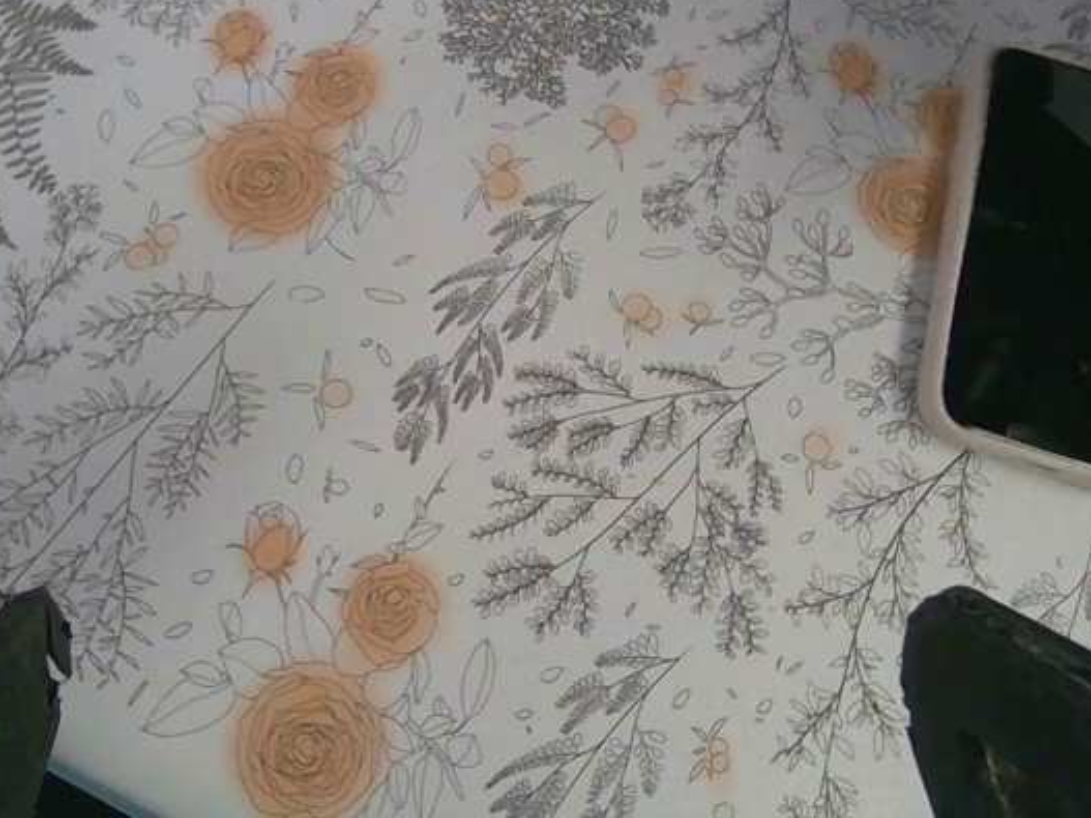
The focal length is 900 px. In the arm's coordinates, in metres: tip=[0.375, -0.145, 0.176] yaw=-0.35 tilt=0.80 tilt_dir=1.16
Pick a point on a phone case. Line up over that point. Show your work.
Phone case: pixel (1081, 475)
Going straight down, the gripper lands at: (443, 651)
Offset right in the picture ~ 0.196 m
Offset up in the picture ~ 0.049 m
Picture right, in the arm's axes = (cos(yaw), sin(yaw)) = (cos(-0.35), sin(-0.35)) = (0.939, -0.343)
Picture up, in the arm's axes = (-sin(yaw), cos(yaw)) = (0.343, 0.939)
Move = offset right * picture right + offset up * picture up = 0.196 * (0.939, -0.343) + 0.049 * (0.343, 0.939) = (0.201, -0.021) m
New position = tip + move = (0.375, -0.145) + (0.201, -0.021) = (0.576, -0.166) m
Distance to move = sqrt(0.201**2 + (-0.021)**2) = 0.202 m
Lined up before the move (within 0.02 m)? 0.202 >= 0.02, so no
